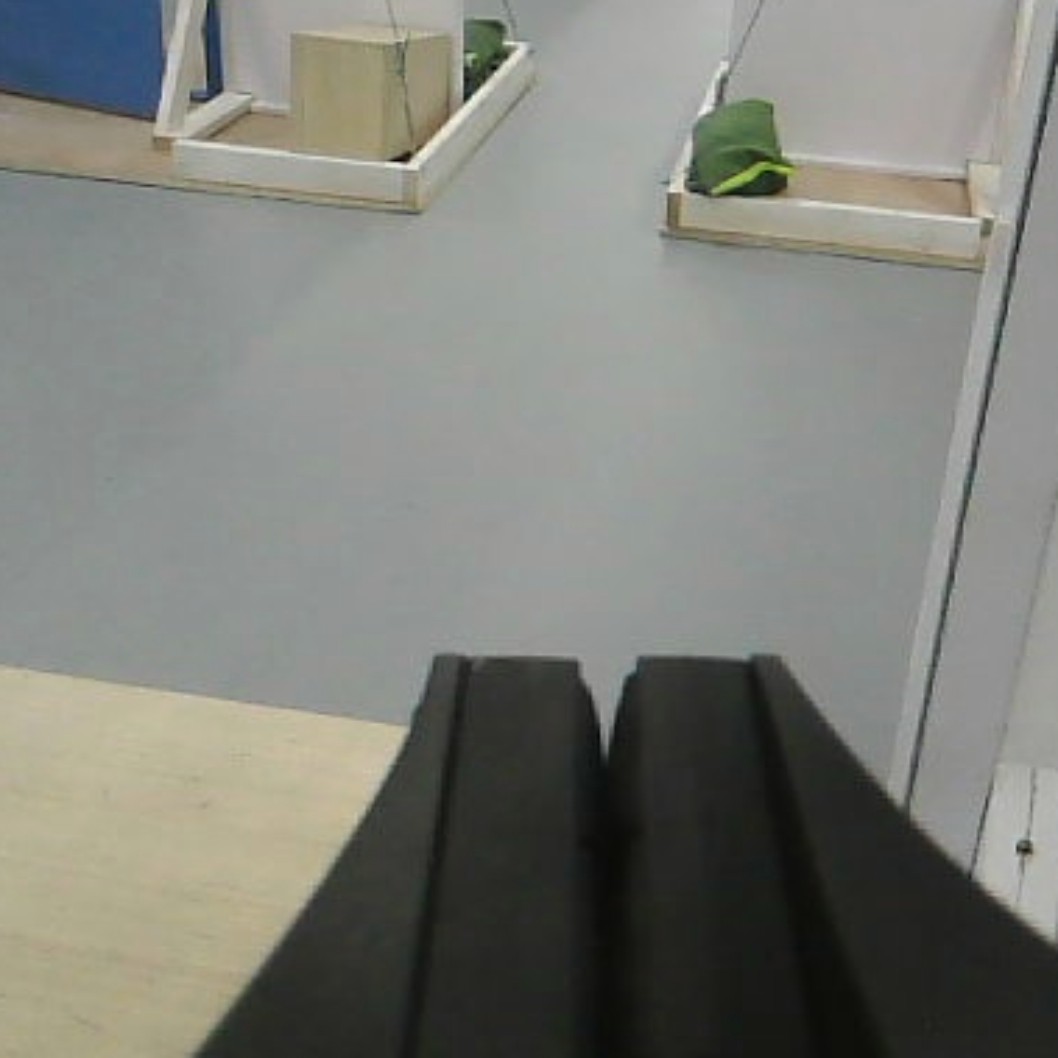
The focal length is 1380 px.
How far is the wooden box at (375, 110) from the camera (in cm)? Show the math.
Actual size: about 27.3 cm
Opposite edges: (375, 29), (375, 160)
Size in pixels = 160 - 29 = 131 px
Depth = focal length * actual size / size in pixels = 1380 * 27.3 / 131 = 287.6 cm
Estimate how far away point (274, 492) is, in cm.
184.6
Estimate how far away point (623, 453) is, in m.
2.00
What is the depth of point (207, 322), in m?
2.31
